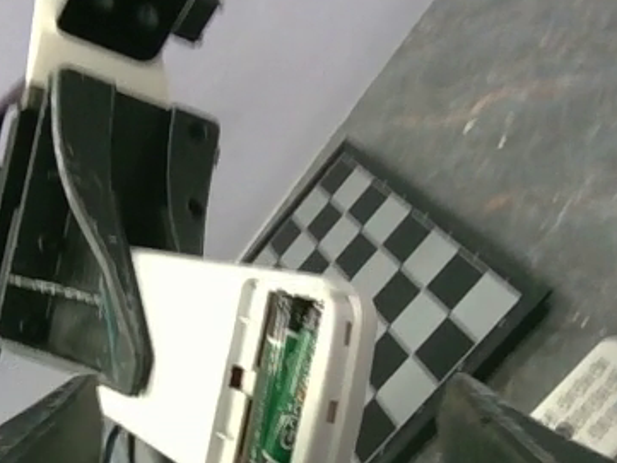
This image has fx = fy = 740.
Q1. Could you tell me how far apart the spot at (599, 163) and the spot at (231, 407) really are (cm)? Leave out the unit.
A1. 38.1

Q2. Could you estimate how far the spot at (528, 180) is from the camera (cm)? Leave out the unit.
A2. 52.2

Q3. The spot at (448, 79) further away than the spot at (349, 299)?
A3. Yep

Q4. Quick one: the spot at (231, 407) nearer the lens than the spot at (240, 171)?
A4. Yep

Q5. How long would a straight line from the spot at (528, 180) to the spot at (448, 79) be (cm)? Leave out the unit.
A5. 17.6

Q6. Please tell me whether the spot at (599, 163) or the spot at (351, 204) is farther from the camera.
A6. spot at (351, 204)

